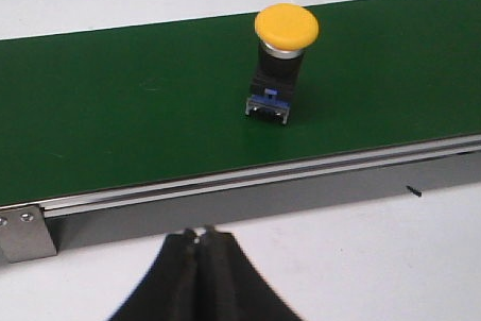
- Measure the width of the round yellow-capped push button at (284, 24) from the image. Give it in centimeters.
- Close to 3.7 cm.
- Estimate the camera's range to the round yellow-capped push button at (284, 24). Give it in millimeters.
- The camera is 307 mm from the round yellow-capped push button at (284, 24).
